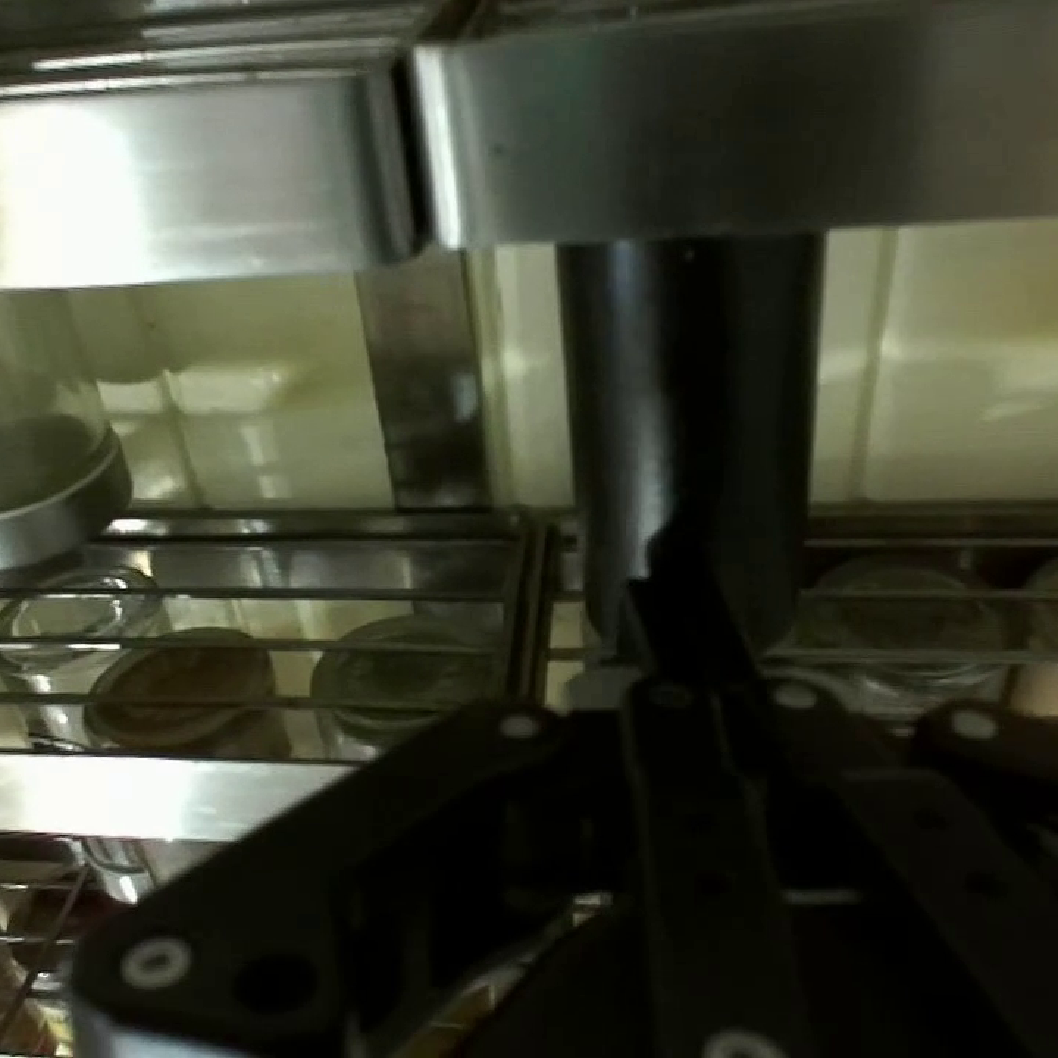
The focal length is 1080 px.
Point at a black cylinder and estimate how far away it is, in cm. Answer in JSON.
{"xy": [692, 310], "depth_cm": 14.5}
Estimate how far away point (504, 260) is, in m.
0.233
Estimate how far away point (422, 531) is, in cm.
26.9
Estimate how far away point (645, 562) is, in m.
0.167
